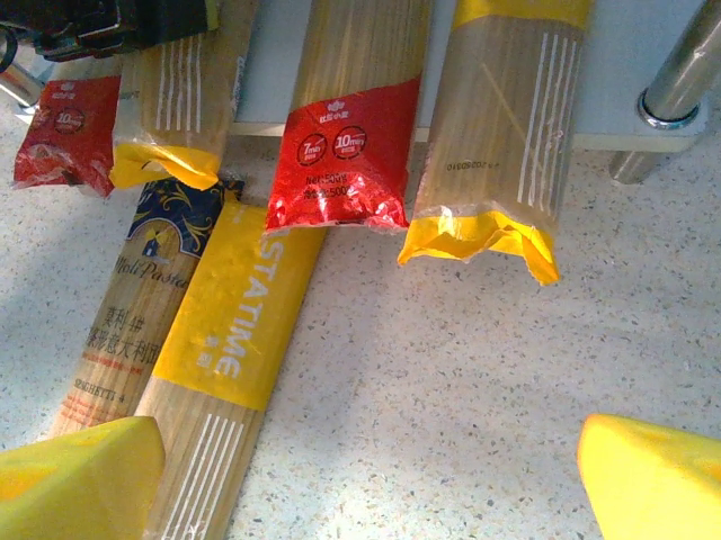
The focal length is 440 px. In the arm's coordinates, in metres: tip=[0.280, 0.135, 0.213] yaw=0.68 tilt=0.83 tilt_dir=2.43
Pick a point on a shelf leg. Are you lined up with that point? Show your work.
Shelf leg: at (682, 79)
Where the gripper would land if lowered straight down: (430, 436)
Gap right in the image ≈ 0.141 m
Gap up in the image ≈ 0.164 m
Image right, in the arm's axes = (cos(yaw), sin(yaw)) = (cos(0.68), sin(0.68)) = (0.778, 0.629)
Image up, in the arm's axes = (-sin(yaw), cos(yaw)) = (-0.629, 0.778)
Move = gap right × image right + gap up × image up = 0.141 × (0.778, 0.629) + 0.164 × (-0.629, 0.778) = (0.007, 0.216) m
Target = tip + move = (0.280, 0.135) + (0.007, 0.216) = (0.287, 0.351) m
Length of the move = √(0.007² + 0.216²) = 0.216 m
Lined up (within 0.02 m)? 0.216 ≥ 0.02, so no
